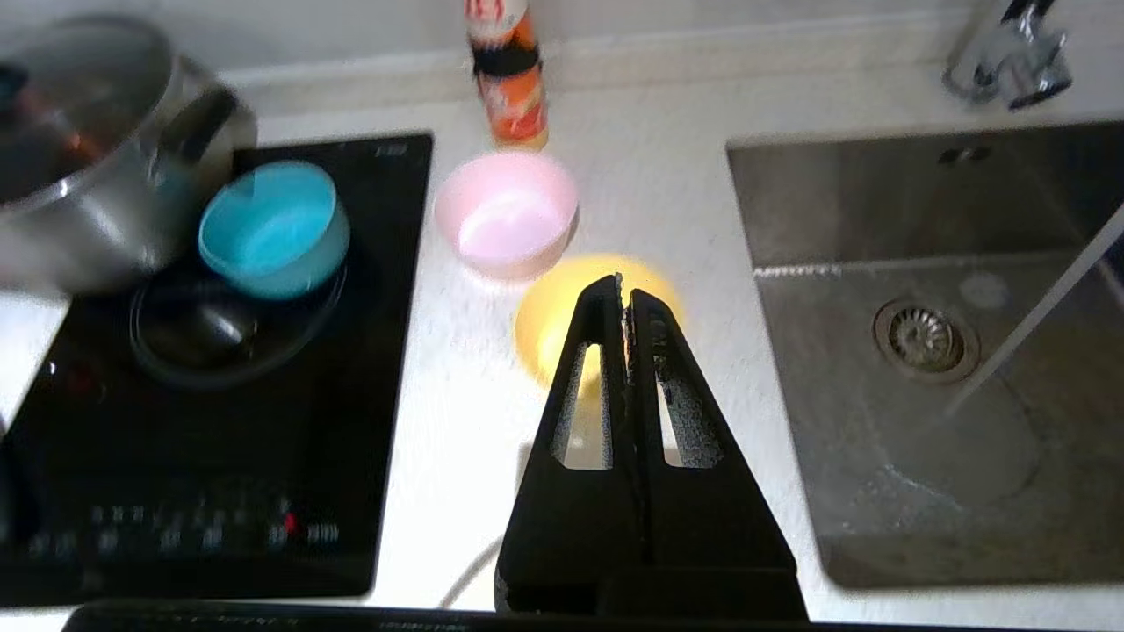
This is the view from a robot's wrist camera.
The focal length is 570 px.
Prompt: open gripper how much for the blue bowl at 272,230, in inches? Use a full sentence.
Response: Edge to edge, the blue bowl at 272,230 spans 4.6 inches.

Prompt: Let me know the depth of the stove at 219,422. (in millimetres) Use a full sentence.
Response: The estimated depth of the stove at 219,422 from the camera is 427 millimetres.

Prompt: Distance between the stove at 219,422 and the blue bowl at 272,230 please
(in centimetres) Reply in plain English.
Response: Straight-line distance, the stove at 219,422 to the blue bowl at 272,230: 17.6 centimetres.

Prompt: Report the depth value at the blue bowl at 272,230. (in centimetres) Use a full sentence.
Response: From where the picture was taken, the blue bowl at 272,230 is about 50.5 centimetres away.

